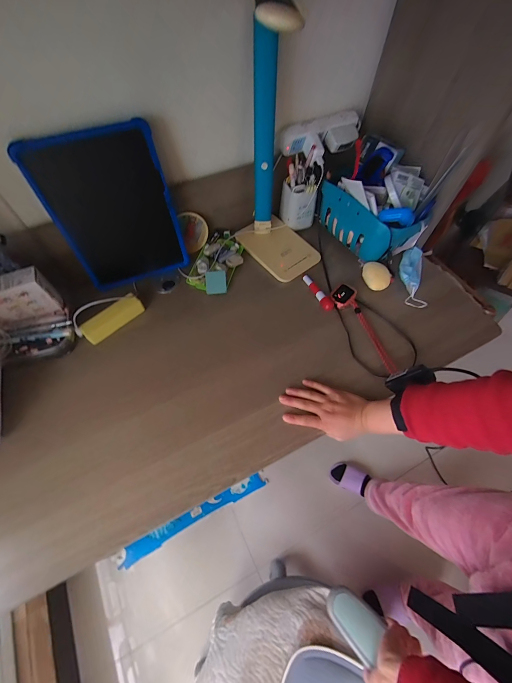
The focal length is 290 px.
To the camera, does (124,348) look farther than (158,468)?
Yes

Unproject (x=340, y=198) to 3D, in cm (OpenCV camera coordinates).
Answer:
(18.1, -30.8, 61.4)

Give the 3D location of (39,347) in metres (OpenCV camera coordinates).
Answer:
(-0.415, 0.012, 0.548)

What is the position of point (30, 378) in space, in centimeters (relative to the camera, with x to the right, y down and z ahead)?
(-43.3, 7.1, 54.9)

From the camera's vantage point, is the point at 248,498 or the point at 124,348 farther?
the point at 248,498

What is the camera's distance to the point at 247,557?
1051mm

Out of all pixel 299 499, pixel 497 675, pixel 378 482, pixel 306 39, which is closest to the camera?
pixel 497 675

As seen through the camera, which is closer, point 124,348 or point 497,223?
point 124,348

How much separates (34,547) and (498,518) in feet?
2.460

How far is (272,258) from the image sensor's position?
2.254 feet

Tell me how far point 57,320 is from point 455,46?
2.865ft

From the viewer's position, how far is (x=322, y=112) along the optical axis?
2.371 feet

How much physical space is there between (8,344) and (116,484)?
336 millimetres

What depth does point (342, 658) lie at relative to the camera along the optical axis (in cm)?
54.7

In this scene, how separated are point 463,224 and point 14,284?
1599 mm

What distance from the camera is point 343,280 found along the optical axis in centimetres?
67.1

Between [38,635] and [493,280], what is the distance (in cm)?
198.9

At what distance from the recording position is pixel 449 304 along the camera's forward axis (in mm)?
647

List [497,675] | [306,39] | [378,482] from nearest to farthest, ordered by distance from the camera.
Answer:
1. [497,675]
2. [306,39]
3. [378,482]

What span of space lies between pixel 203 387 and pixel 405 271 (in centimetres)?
50.9

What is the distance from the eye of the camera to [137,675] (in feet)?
4.074

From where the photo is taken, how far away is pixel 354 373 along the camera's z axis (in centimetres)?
56.0

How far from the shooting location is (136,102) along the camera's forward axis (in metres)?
0.524
